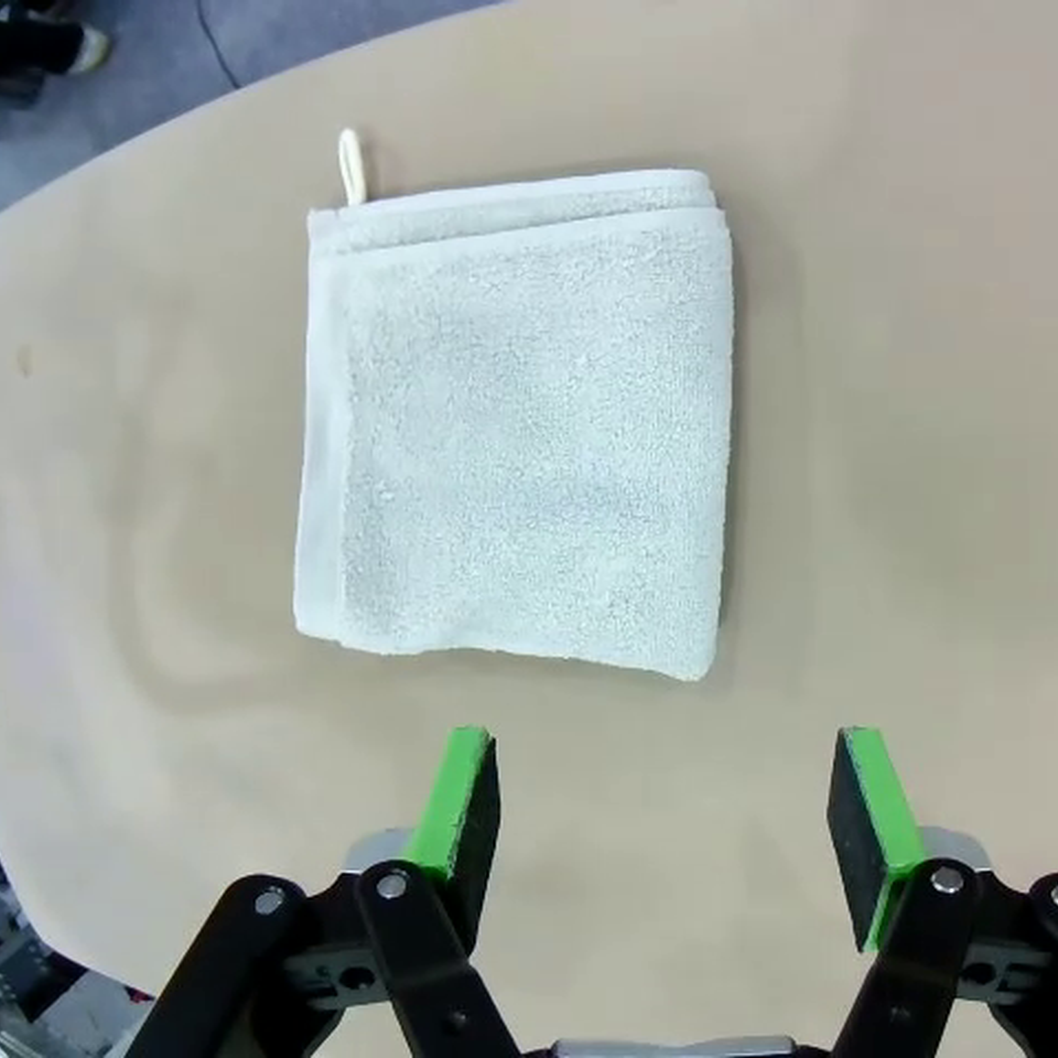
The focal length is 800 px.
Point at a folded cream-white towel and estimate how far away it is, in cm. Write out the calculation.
Location: (514, 422)
Edges: (495, 650), (531, 182)
Span in the image = √((531 − 495)² + (650 − 182)²) = 469 px
Real span ≈ 19.3 cm
Distance from the camera = focal length × real span ÷ span in the image = 800 × 19.3 ÷ 469 = 32.9 cm
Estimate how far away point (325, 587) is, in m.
0.34
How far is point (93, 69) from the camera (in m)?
1.27
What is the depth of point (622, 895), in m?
0.37
